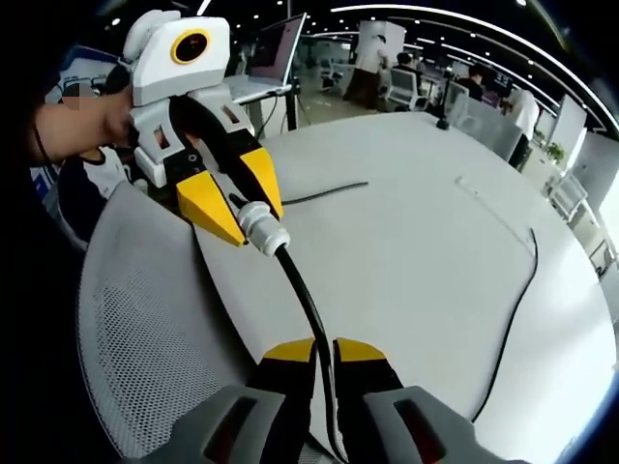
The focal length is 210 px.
Q: Has point 304,101 got more than 74 inches of space between it and the camera? Write 1 for yes and 0 for no.
A: 1
Q: What's the z-distance of the white table at 415,252 from the camera? Tell me briefly.
A: Somewhere near 11.8 inches.
Q: In this image, which is closer: point 279,118 or point 344,140? Tell me briefly.
A: Point 344,140 is nearer.
